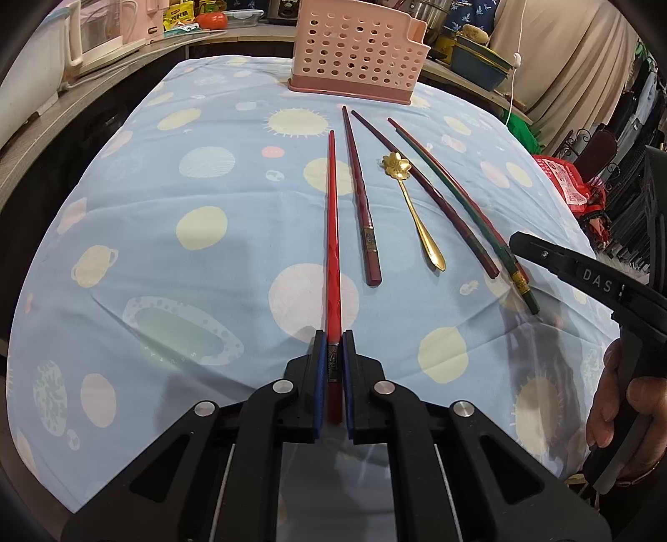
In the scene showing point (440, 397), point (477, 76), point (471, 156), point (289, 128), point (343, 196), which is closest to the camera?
point (440, 397)

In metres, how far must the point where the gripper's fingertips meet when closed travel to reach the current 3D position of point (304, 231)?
0.068

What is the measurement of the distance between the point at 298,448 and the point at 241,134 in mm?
247

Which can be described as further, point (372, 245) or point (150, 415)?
point (372, 245)

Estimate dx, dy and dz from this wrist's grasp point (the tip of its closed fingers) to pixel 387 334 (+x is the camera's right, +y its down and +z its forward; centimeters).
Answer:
(2.9, 0.0, 0.3)

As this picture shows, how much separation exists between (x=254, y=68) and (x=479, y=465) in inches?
20.15

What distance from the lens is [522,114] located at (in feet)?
1.928

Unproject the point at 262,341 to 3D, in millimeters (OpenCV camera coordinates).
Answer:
(-35, 35, 119)

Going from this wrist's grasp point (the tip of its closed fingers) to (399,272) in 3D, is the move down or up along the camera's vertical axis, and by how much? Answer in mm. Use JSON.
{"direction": "up", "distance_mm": 34}

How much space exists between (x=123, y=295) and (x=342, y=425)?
14.1 centimetres

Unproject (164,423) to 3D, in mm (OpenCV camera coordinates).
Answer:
(-82, 74, 87)

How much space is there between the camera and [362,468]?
95mm

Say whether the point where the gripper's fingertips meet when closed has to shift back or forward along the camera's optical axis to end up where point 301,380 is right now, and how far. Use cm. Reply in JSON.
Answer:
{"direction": "back", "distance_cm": 4.9}

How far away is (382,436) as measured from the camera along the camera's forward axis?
0.062 meters

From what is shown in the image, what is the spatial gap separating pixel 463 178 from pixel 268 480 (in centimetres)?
28.2

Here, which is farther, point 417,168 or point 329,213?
point 417,168

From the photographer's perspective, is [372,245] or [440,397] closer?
[440,397]

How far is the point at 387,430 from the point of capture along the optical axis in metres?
0.061

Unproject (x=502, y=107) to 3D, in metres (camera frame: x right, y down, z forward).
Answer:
(0.590, -0.570, 0.618)

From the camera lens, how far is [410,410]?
62 mm

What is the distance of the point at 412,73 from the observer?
277 millimetres

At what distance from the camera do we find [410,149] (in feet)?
0.786

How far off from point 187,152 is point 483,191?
29.2 cm

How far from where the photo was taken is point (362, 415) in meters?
0.066

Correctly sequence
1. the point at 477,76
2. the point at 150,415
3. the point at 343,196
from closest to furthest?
the point at 150,415 → the point at 343,196 → the point at 477,76

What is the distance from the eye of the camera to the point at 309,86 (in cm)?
28.0

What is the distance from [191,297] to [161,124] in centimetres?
23.0
